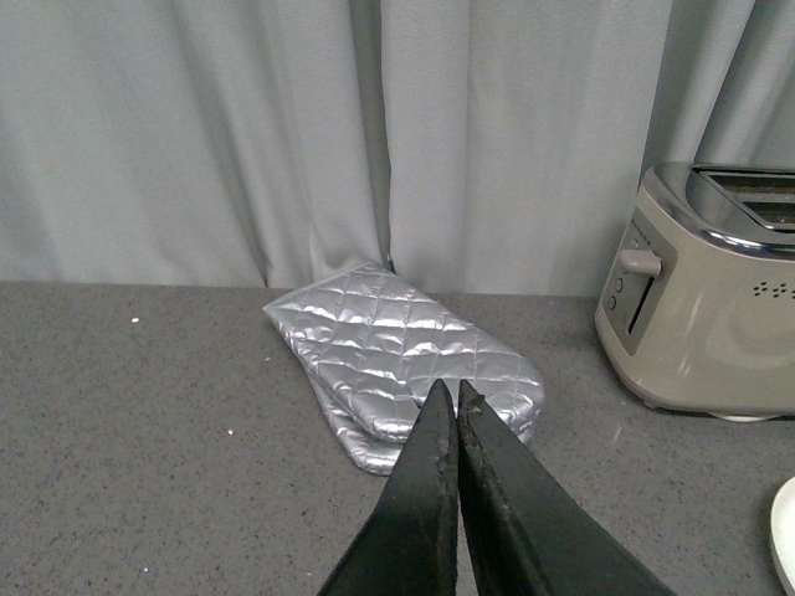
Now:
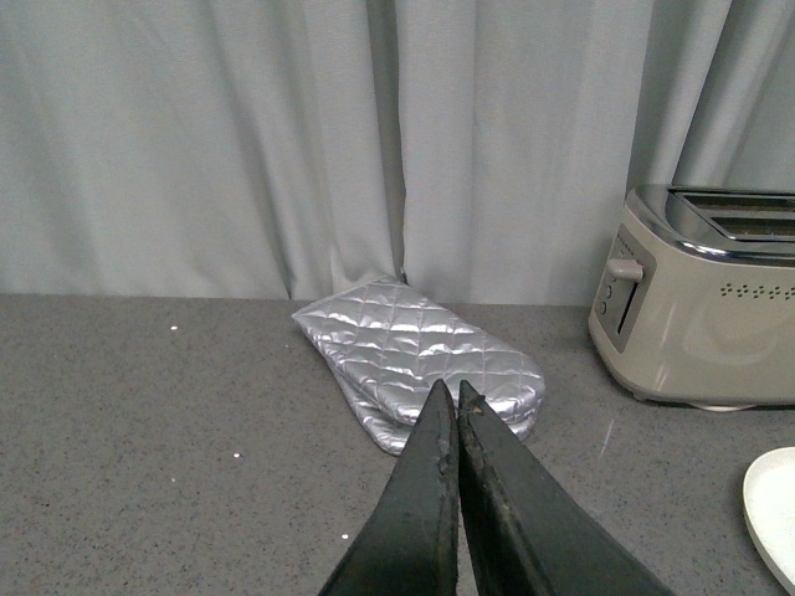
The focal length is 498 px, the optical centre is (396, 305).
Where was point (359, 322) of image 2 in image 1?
[338, 316]
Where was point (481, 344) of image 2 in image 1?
[473, 344]
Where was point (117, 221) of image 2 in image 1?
[70, 201]
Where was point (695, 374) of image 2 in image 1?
[715, 381]
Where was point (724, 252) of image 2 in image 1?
[759, 245]
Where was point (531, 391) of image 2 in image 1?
[527, 402]
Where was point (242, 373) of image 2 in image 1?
[207, 373]
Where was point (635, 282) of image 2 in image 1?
[651, 277]
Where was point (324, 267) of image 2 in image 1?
[303, 253]
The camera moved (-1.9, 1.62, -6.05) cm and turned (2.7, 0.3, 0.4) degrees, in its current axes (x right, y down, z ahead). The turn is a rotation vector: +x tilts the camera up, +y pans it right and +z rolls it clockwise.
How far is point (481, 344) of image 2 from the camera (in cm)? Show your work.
Same point in image 1: (473, 344)
Lens distortion: small
Corrected for the turn = (473, 344) rotated by (-2.7, -0.3, -0.4) degrees = (471, 367)
Parallax in y = 367 - 344 = 23 px
Pixels from centre = 367 - 305 = 62 px
Depth = (focal length * move down - pixels from centre * move ahead) / parallax = (498 * 1.62 - 62 * (-6.05)) / 23 = (806.76 - (-375.1)) / 23 = 1181.86 / 23 = 51.4 cm
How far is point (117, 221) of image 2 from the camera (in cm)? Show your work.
Same point in image 1: (70, 201)
Lens distortion: small
Corrected for the turn = (70, 201) rotated by (-2.7, -0.3, -0.4) degrees = (68, 227)
Parallax in x = 68 - 117 = -49 px
Pixels from centre = 68 - 396 = -328 px
Depth = (focal length * move right - pixels from centre * move ahead) / parallax = (498 * (-1.9) - (-328) * (-6.05)) / (-49) = (-946.2 - 1984.4) / (-49) = -2930.6 / (-49) = 59.8 cm
